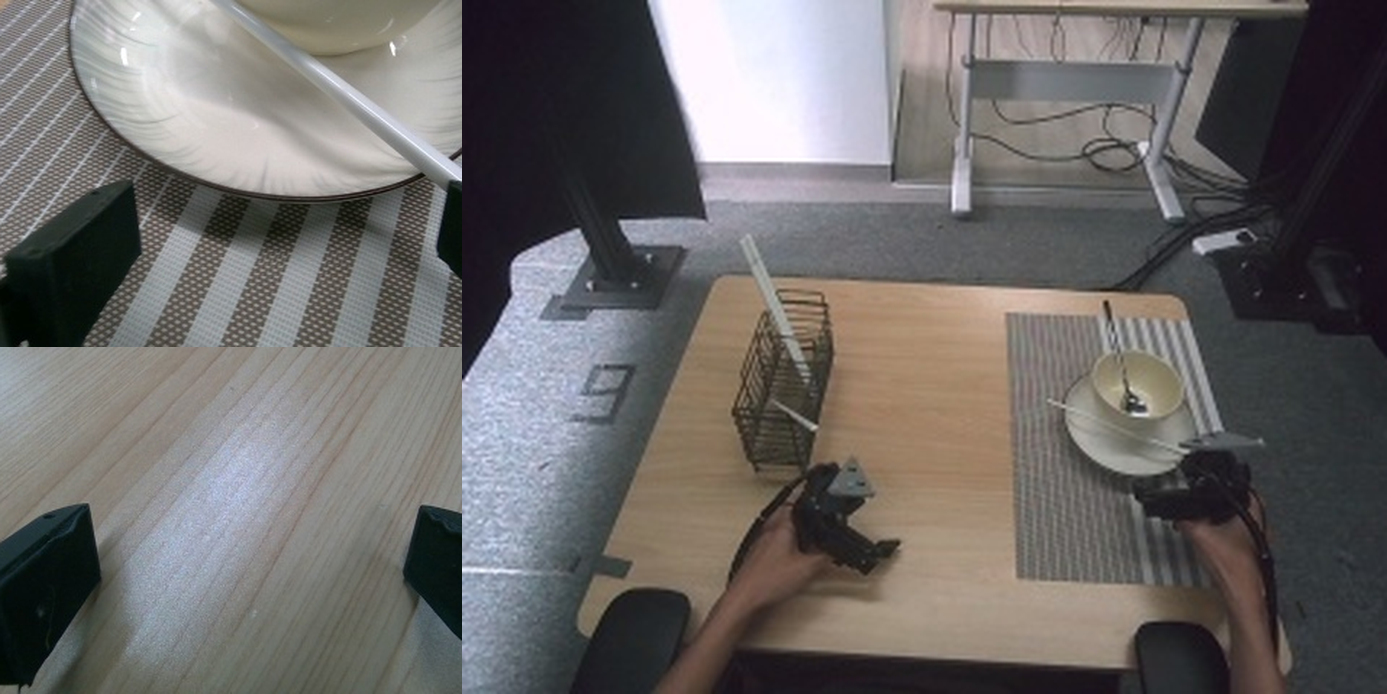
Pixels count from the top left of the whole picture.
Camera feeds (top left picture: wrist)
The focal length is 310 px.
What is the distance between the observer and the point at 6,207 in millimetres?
133

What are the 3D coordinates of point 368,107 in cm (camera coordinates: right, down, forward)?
(4.2, -2.0, 9.2)

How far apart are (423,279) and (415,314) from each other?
0.042ft

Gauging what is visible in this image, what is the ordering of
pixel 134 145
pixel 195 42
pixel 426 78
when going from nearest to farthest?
pixel 134 145
pixel 426 78
pixel 195 42

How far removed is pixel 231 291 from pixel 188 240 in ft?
0.082

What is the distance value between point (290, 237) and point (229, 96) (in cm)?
6.8

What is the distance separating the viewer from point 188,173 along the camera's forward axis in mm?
99

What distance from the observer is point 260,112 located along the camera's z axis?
13.7 cm

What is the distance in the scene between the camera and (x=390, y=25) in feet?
0.368

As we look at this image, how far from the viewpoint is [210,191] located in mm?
130

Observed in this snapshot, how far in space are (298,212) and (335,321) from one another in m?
0.041

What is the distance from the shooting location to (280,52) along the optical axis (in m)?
0.127

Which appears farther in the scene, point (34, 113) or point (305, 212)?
point (34, 113)

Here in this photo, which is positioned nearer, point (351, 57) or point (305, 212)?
point (305, 212)

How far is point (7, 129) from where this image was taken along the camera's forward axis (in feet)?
0.493

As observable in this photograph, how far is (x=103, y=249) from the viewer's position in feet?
0.240

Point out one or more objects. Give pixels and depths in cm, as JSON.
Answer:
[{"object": "placemat", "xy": [279, 288], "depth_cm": 11.1}, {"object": "chopstick", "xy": [357, 109], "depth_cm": 9.4}, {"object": "plate", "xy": [192, 123], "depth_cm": 13.4}]

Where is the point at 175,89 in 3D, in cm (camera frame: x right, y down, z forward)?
(-2.5, -3.8, 14.4)
